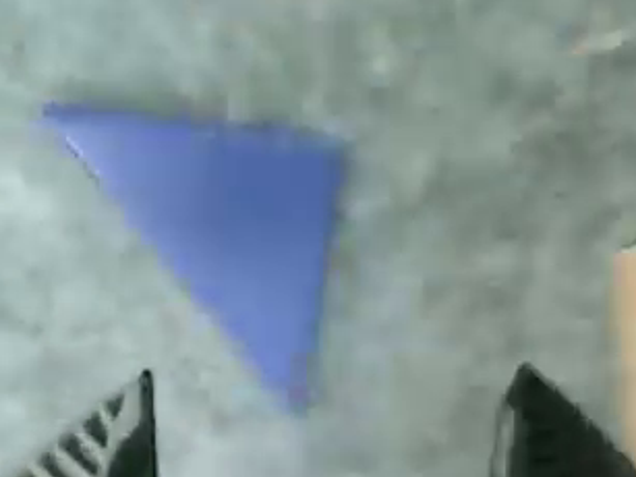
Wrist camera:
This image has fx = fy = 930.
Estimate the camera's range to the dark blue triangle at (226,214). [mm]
Roughly 157 millimetres.
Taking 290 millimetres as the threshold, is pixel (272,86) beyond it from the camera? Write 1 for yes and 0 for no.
0
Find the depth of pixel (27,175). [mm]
I'd say 153 millimetres.
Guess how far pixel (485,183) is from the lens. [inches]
Looks like 6.3 inches.
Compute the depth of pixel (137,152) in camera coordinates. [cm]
The camera is 15.3 centimetres from pixel (137,152).
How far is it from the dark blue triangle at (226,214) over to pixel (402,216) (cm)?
The distance is about 3.0 centimetres.
